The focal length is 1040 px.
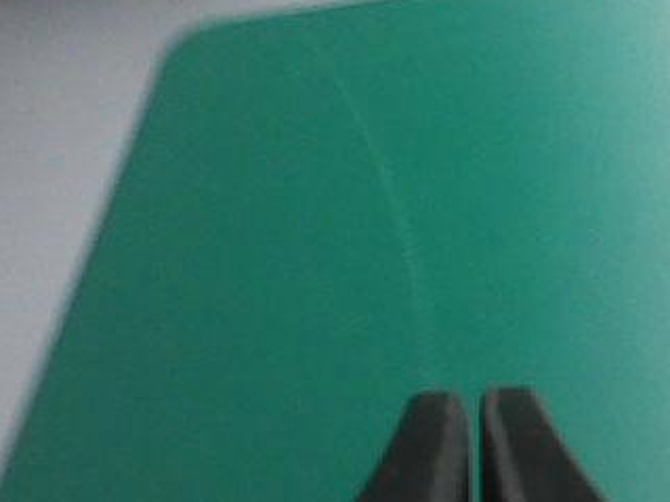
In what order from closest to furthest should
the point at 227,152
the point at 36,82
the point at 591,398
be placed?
the point at 591,398 < the point at 227,152 < the point at 36,82

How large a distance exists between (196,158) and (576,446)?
1.005 feet

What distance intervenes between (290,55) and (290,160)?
0.325 ft

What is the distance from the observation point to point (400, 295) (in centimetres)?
50.8

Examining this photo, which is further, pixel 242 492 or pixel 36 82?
pixel 36 82

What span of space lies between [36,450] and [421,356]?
7.58 inches

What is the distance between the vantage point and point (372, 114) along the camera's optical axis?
602 mm

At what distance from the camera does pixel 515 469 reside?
0.096 metres

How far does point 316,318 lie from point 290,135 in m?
0.141

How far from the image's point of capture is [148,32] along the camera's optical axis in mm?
2019

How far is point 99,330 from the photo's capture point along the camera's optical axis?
566 mm

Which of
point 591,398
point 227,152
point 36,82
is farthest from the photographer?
point 36,82

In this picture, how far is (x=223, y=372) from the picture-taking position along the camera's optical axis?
51.8cm

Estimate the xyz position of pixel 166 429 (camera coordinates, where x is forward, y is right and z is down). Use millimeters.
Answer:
(509, -78, 84)

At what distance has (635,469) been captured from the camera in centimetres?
40.9

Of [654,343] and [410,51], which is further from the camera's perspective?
[410,51]

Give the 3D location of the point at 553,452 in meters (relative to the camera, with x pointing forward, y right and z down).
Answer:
(0.099, 0.021, 0.019)

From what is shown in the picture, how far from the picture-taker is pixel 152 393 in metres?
0.525

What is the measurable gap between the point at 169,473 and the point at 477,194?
0.658ft

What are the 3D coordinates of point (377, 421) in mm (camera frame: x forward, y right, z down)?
(469, 19, 76)

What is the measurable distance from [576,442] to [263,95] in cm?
32.0

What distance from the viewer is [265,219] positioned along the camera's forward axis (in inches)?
22.69
